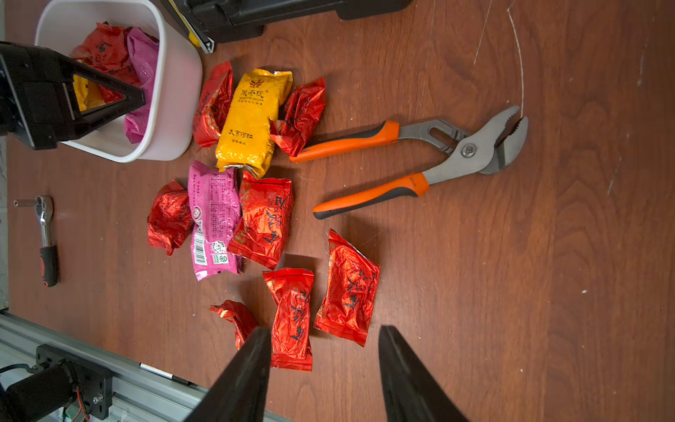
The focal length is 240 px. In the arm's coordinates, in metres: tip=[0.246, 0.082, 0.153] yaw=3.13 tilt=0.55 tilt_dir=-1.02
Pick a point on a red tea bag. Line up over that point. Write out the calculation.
Red tea bag: at (345, 311)
Where the gripper would land: (370, 268)
Gap right in the image ~ -0.025 m
Gap up in the image ~ -0.043 m
Image right, in the arm's axes = (cos(yaw), sin(yaw)) = (cos(3.13), sin(3.13)) = (-1.000, 0.012)
Image up, in the arm's axes = (-sin(yaw), cos(yaw)) = (-0.012, -1.000)
Move = gap right * image right + gap up * image up = -0.025 * (-1.000, 0.012) + (-0.043) * (-0.012, -1.000) = (0.026, 0.043) m
Target = tip + move = (0.246, 0.082) + (0.026, 0.043) = (0.272, 0.125) m
Length of the move = sqrt(0.026**2 + 0.043**2) = 0.050 m
Already lined up (within 0.02 m)? 0.050 >= 0.02, so no
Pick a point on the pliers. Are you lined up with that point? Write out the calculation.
Pliers: at (483, 153)
Where the gripper would land: (370, 268)
Gap right in the image ~ 0.089 m
Gap up in the image ~ 0.091 m
Image right, in the arm's axes = (cos(yaw), sin(yaw)) = (cos(3.13), sin(3.13)) = (-1.000, 0.012)
Image up, in the arm's axes = (-sin(yaw), cos(yaw)) = (-0.012, -1.000)
Move = gap right * image right + gap up * image up = 0.089 * (-1.000, 0.012) + 0.091 * (-0.012, -1.000) = (-0.090, -0.090) m
Target = tip + move = (0.246, 0.082) + (-0.090, -0.090) = (0.156, -0.008) m
Length of the move = sqrt((-0.090)**2 + (-0.090)**2) = 0.127 m
Lined up (within 0.02 m)? 0.127 >= 0.02, so no
